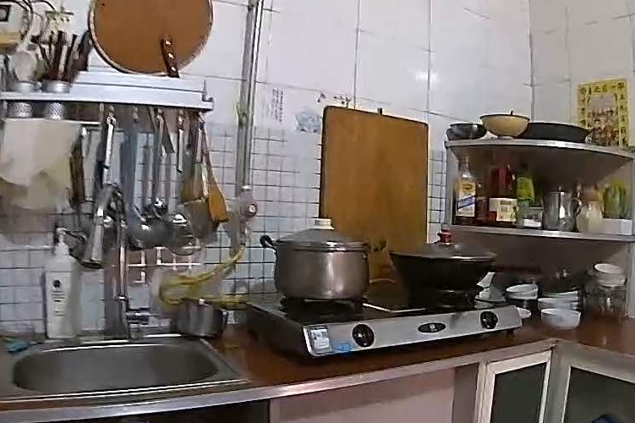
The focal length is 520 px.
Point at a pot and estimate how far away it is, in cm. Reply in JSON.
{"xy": [318, 265], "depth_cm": 126.5}
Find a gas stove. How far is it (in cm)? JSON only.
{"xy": [314, 329], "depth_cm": 113.4}
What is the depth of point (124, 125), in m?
1.263
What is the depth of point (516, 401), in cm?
146.3
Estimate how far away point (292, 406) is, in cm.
107.3
